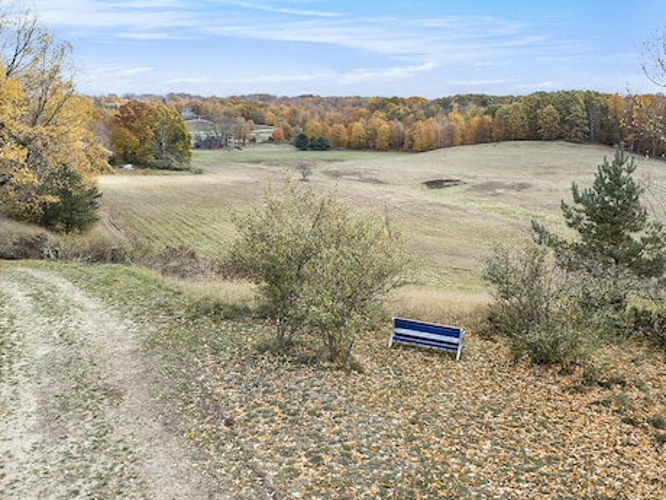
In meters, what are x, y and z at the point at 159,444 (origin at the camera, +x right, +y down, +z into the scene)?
(-3.10, 3.47, 10.01)

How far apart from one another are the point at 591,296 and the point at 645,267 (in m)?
11.2

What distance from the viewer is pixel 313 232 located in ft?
45.4

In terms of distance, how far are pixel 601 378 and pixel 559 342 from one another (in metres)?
1.30

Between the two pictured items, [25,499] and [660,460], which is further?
[660,460]

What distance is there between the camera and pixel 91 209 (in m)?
38.1

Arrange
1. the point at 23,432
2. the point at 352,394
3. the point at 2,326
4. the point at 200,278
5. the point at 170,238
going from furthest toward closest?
the point at 170,238 > the point at 200,278 > the point at 2,326 > the point at 352,394 > the point at 23,432

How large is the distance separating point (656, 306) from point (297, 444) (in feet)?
48.9

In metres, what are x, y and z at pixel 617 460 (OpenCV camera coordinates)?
(5.25, 3.88, 10.31)

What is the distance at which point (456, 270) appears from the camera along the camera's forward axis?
1362 inches

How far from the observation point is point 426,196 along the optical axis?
203 ft

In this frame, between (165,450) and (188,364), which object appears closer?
(165,450)

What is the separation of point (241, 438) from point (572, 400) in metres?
7.75

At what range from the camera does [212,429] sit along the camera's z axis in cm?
1049

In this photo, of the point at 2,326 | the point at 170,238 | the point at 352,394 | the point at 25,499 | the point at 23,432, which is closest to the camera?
the point at 25,499

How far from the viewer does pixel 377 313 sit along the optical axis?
45.8ft

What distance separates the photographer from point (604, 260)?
24733 mm

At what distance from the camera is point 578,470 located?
9.81 metres

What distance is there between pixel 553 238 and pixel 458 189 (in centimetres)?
4180

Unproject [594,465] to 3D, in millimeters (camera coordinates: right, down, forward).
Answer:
(4688, 3871, 10012)

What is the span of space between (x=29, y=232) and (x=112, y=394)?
26.1 m

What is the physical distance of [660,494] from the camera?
923 centimetres
